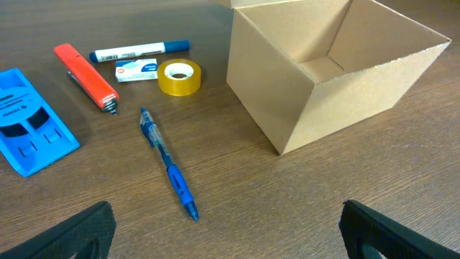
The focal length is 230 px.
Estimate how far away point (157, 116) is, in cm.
27.5
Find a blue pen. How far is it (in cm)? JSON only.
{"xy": [149, 128], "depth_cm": 25.2}
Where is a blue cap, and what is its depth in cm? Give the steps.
Pixel: (181, 45)
Edge pixels: (165, 47), (189, 45)
Size in pixels = √((189 - 165)² + (47 - 45)²) = 24 px
Physical size ≈ 3.6 cm
Distance from the camera = focal length × physical size / size in pixels = 230 × 3.6 / 24 = 34.5 cm
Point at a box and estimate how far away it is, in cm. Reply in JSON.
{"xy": [329, 57], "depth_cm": 38.8}
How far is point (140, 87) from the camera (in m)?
0.302
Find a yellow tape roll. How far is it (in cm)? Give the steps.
Pixel: (177, 86)
Edge pixels: (158, 77), (200, 77)
Size in pixels = 200 - 158 = 42 px
Physical size ≈ 5.3 cm
Distance from the camera = focal length × physical size / size in pixels = 230 × 5.3 / 42 = 29.0 cm
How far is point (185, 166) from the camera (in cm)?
23.8
